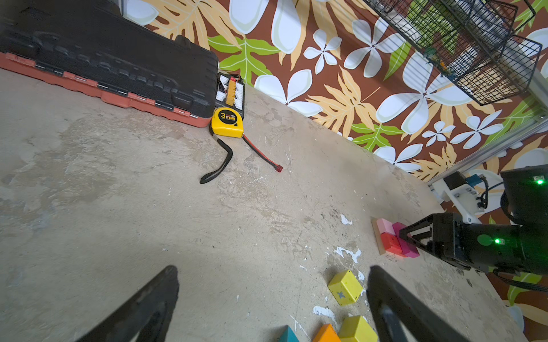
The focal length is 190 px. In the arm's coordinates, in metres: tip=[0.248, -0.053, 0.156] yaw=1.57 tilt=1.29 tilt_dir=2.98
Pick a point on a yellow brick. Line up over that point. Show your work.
Yellow brick: pixel (345, 286)
Spot straight below the gripper: (197, 327)
Error right in the picture ≈ 0.181 m
Error up in the picture ≈ 0.046 m
Picture right, in the arm's axes = (cos(yaw), sin(yaw)) = (cos(1.57), sin(1.57)) = (0.001, 1.000)
Picture up, in the arm's axes = (-sin(yaw), cos(yaw)) = (-1.000, 0.001)
Move = error right · picture right + error up · picture up = 0.181 · (0.001, 1.000) + 0.046 · (-1.000, 0.001) = (-0.046, 0.181) m
Target = tip + move = (0.248, -0.053) + (-0.046, 0.181) = (0.202, 0.128) m
Length of the move = √((-0.046)² + 0.181²) = 0.187 m
Lined up before moving (within 0.02 m)? 0.187 ≥ 0.02, so no
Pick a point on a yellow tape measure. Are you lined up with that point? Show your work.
Yellow tape measure: pixel (227, 124)
Spot straight below the gripper: (197, 327)
Error right in the picture ≈ -0.024 m (measured in the arm's xy plane; from this camera angle, the point appears right of the landing spot)
Error up in the picture ≈ 0.272 m
Picture right, in the arm's axes = (cos(yaw), sin(yaw)) = (cos(1.57), sin(1.57)) = (0.001, 1.000)
Picture up, in the arm's axes = (-sin(yaw), cos(yaw)) = (-1.000, 0.001)
Move = error right · picture right + error up · picture up = -0.024 · (0.001, 1.000) + 0.272 · (-1.000, 0.001) = (-0.272, -0.024) m
Target = tip + move = (0.248, -0.053) + (-0.272, -0.024) = (-0.024, -0.077) m
Length of the move = √((-0.272)² + (-0.024)²) = 0.273 m
Lined up (within 0.02 m)? 0.273 ≥ 0.02, so no
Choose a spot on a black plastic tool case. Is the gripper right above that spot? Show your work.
Black plastic tool case: pixel (77, 37)
Spot straight below the gripper: (197, 327)
Error right in the picture ≈ -0.238 m
Error up in the picture ≈ 0.262 m
Picture right, in the arm's axes = (cos(yaw), sin(yaw)) = (cos(1.57), sin(1.57)) = (0.001, 1.000)
Picture up, in the arm's axes = (-sin(yaw), cos(yaw)) = (-1.000, 0.001)
Move = error right · picture right + error up · picture up = -0.238 · (0.001, 1.000) + 0.262 · (-1.000, 0.001) = (-0.262, -0.238) m
Target = tip + move = (0.248, -0.053) + (-0.262, -0.238) = (-0.014, -0.291) m
Length of the move = √((-0.262)² + (-0.238)²) = 0.354 m
Lined up (within 0.02 m)? 0.354 ≥ 0.02, so no
